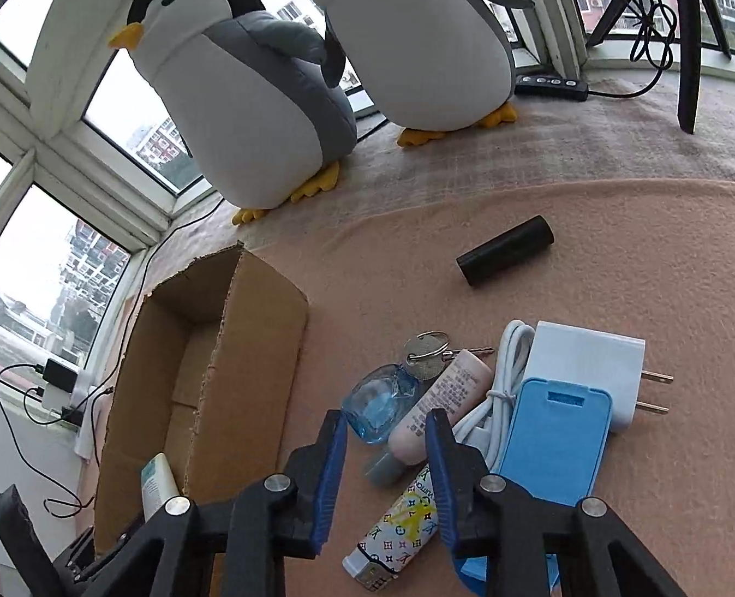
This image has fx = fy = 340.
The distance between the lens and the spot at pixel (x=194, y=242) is 0.448 metres.
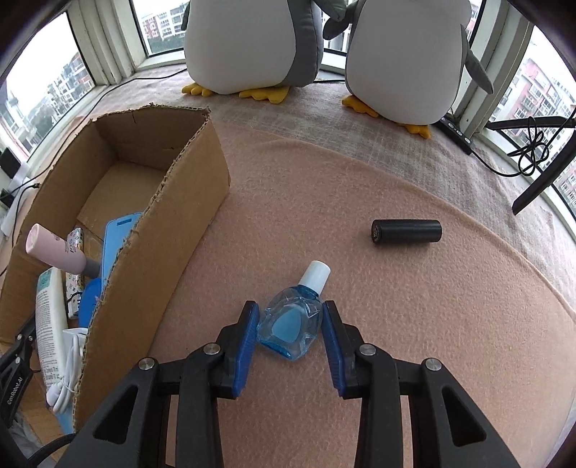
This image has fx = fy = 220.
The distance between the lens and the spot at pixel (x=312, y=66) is 0.180 metres.
